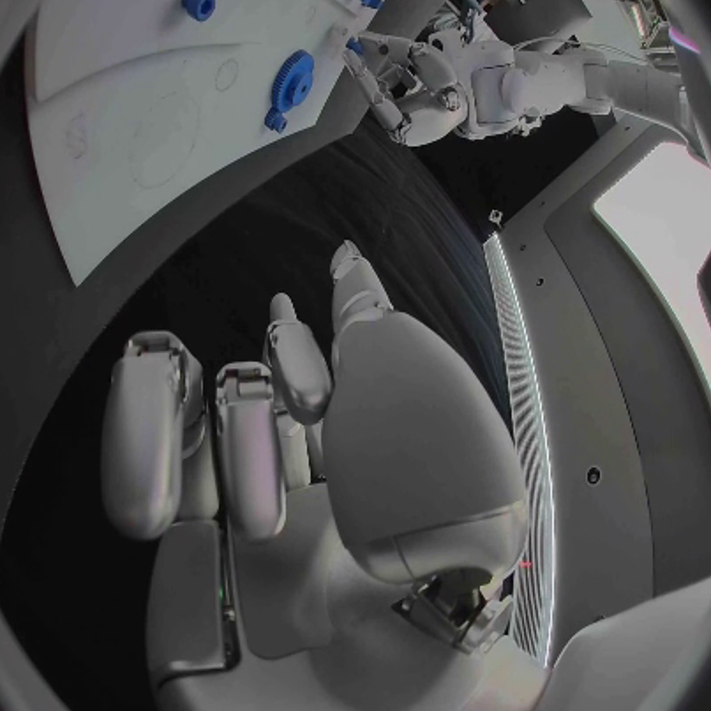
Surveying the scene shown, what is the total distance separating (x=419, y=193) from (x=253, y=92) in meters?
1.816

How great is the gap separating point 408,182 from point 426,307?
3.176 ft

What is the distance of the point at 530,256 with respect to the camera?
1988 mm

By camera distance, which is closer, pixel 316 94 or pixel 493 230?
pixel 316 94

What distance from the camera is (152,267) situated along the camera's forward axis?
19.8 centimetres

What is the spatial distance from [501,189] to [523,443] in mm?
2211

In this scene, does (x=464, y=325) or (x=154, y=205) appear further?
(x=464, y=325)

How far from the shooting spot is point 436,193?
2.035 meters

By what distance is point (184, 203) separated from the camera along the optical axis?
0.196 m

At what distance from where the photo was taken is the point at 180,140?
0.123 metres

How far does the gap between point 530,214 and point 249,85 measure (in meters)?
3.117

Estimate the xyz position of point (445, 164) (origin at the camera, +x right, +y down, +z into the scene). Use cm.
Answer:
(98.1, -162.3, 212.1)

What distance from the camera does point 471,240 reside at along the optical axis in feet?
7.819

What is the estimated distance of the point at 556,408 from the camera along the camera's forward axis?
1.333m

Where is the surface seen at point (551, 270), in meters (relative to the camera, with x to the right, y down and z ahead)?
(1.825, -0.603, 1.714)

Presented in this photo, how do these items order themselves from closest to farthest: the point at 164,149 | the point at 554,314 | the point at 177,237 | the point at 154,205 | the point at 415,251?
the point at 164,149
the point at 154,205
the point at 177,237
the point at 415,251
the point at 554,314

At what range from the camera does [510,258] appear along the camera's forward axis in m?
2.228

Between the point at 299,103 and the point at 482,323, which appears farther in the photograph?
the point at 482,323

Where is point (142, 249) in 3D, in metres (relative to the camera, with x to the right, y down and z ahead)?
(-0.211, -0.082, 0.167)

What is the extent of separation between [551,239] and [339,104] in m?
2.483

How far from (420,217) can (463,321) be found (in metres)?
0.636

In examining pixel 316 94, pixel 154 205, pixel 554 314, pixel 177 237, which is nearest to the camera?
pixel 154 205

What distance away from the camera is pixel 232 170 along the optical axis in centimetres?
24.5
